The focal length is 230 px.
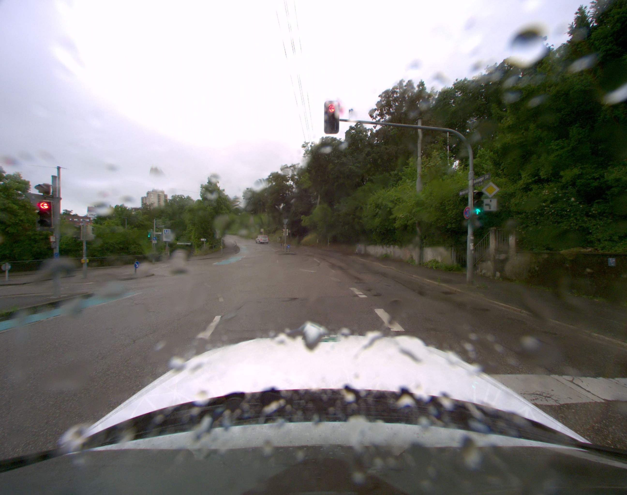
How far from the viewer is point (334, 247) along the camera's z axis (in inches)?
1419

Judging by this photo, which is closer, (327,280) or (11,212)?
(327,280)

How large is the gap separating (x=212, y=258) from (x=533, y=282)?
26.7 meters

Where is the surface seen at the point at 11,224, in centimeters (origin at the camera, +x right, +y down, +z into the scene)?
(-2618, -182, 2002)

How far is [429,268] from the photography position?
13.1 meters

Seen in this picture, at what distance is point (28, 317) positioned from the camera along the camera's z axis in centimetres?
575

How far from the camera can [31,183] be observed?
22.9 m

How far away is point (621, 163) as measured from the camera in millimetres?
6185

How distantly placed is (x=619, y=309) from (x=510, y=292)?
1974mm

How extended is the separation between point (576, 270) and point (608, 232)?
3.86 feet

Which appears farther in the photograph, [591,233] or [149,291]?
[149,291]

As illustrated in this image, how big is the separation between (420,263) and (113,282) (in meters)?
17.5

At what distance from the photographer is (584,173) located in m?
6.70

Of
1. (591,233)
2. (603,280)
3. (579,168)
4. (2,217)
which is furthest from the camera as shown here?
(2,217)

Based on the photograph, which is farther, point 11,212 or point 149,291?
point 11,212

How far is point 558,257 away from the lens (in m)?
6.96

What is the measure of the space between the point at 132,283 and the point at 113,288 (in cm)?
122

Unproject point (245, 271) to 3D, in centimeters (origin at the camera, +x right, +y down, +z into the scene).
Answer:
(-420, 146, 1358)

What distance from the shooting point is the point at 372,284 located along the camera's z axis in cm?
902

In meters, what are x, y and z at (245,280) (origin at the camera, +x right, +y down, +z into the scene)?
(-3.24, 1.53, 10.47)

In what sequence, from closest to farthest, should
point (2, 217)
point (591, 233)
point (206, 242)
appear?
point (591, 233) < point (2, 217) < point (206, 242)

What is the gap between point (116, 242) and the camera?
77.7 feet

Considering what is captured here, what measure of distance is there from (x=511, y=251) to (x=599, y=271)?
264cm
